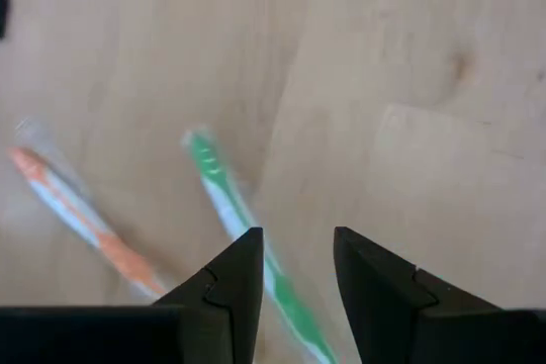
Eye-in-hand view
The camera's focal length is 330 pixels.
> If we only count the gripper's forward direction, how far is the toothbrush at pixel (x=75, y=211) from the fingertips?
It's 74 millimeters.
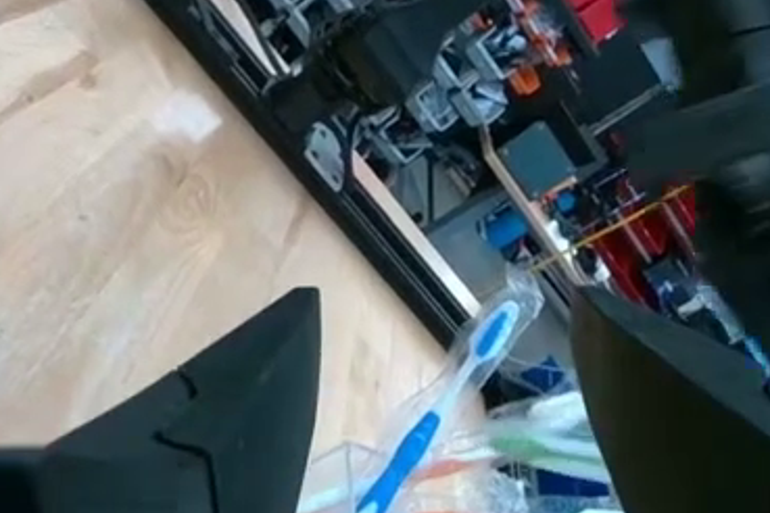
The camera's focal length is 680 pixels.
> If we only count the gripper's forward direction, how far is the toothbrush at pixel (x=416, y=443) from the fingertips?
It's 159 millimeters.
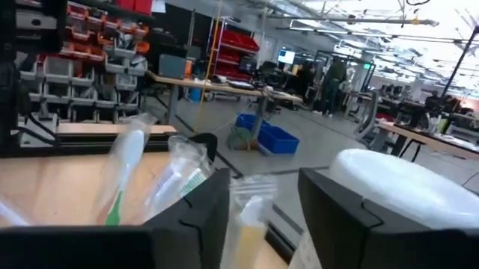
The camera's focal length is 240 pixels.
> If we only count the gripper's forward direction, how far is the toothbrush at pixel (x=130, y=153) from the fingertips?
It's 99 millimeters.
